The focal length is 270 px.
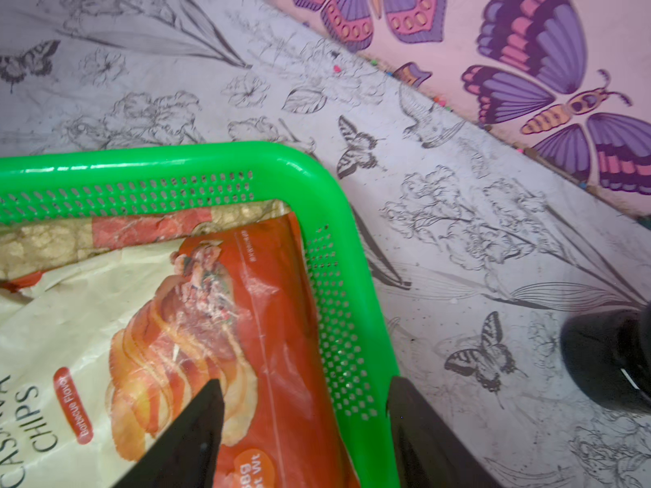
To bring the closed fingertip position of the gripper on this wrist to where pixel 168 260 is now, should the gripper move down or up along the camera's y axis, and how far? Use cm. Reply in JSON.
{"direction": "up", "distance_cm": 3.8}

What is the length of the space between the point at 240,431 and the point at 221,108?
1.076ft

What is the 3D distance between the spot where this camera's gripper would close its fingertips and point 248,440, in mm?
100

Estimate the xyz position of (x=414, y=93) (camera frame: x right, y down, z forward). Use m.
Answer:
(0.133, -0.214, 0.423)

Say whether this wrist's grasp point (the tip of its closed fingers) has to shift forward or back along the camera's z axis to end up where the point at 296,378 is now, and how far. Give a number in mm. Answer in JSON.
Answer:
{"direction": "forward", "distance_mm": 89}

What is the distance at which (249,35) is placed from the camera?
39.5 cm

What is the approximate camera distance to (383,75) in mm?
423

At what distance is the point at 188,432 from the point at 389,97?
43.8cm

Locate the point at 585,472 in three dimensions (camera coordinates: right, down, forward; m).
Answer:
(0.246, 0.202, 0.280)

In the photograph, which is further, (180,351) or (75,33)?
(75,33)

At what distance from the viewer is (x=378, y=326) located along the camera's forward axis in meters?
0.186

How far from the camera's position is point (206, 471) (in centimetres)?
8.1

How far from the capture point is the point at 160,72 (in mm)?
337

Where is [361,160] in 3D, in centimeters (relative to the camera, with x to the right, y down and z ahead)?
(4.6, -10.1, 35.7)

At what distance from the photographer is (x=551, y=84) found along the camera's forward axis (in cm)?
38.1

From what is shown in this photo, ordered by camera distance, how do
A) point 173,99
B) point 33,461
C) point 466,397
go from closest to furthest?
point 33,461, point 466,397, point 173,99

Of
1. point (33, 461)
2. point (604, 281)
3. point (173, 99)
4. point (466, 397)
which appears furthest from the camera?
point (604, 281)

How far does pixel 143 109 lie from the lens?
1.026 ft

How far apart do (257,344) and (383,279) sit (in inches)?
6.38

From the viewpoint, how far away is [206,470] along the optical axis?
0.265 feet

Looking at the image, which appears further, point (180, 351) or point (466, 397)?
point (466, 397)

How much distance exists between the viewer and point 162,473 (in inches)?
2.31

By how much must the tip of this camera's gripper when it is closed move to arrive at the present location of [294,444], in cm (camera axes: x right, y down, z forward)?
(-1.4, 6.4, 7.0)

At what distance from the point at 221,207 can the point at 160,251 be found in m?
0.060

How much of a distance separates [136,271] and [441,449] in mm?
207

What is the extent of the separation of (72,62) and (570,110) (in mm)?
650

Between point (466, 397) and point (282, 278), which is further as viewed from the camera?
point (466, 397)
